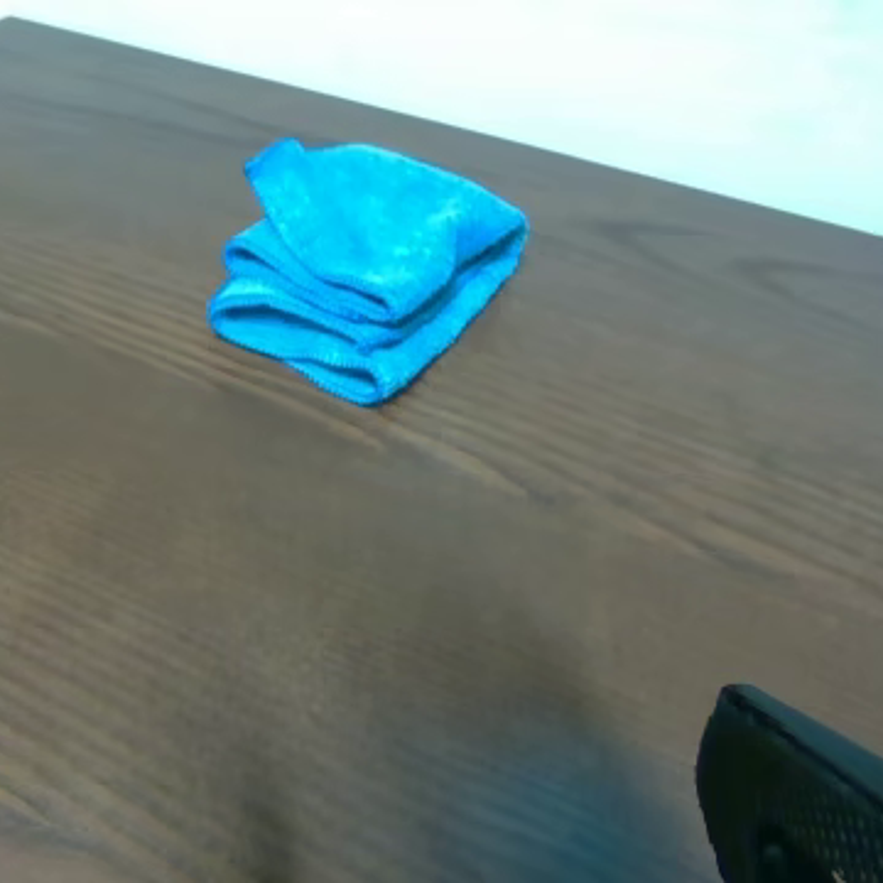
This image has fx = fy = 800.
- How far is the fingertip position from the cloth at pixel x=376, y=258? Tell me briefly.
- 30.3 cm in a straight line.
